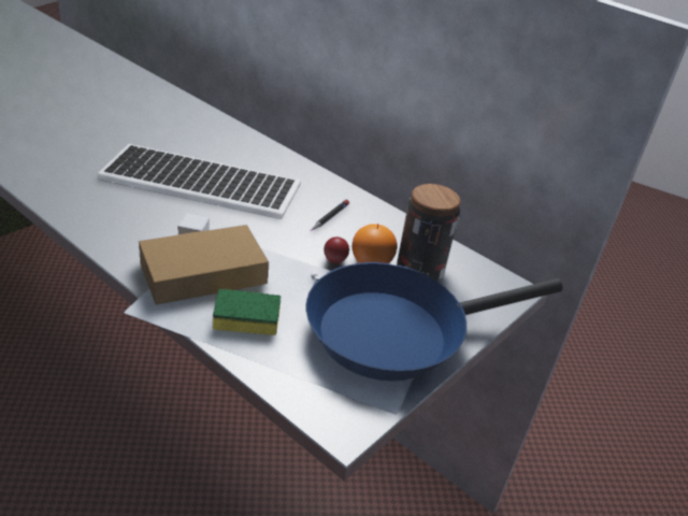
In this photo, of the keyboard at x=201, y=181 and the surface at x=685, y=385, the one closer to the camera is the keyboard at x=201, y=181.
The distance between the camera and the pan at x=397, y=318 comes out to 43 inches.
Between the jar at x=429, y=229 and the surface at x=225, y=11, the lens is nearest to the jar at x=429, y=229.
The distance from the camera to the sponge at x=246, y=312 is 41 inches.
